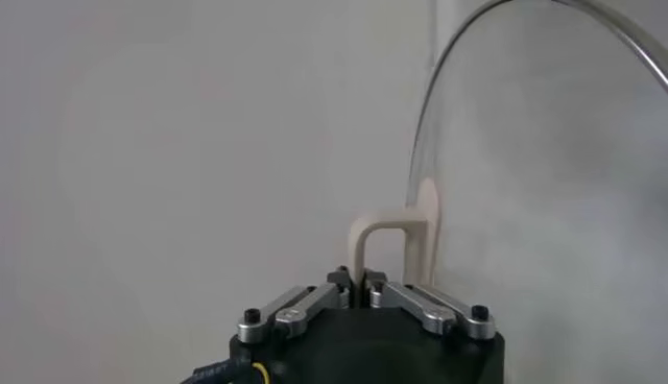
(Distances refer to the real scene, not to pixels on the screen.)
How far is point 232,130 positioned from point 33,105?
0.921 feet

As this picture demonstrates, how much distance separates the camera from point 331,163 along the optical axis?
527 mm

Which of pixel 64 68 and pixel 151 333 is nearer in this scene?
pixel 64 68

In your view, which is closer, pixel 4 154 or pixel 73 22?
pixel 73 22

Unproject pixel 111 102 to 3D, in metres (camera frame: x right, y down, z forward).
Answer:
(-0.326, -0.133, 0.489)

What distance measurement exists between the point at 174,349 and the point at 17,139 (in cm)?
40.0

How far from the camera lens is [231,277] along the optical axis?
0.56m

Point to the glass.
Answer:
(544, 157)

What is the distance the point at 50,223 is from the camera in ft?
1.71

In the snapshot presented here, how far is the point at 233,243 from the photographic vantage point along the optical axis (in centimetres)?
54.5

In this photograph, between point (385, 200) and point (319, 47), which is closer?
point (319, 47)

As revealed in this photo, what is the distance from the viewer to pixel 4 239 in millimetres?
520

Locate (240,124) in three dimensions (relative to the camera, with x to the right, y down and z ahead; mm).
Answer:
(-143, -104, 506)

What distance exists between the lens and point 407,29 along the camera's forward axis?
0.49 meters

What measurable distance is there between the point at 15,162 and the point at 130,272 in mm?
229

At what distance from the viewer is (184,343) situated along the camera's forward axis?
57.9cm

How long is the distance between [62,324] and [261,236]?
36.3 cm

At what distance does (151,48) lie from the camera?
1.564ft
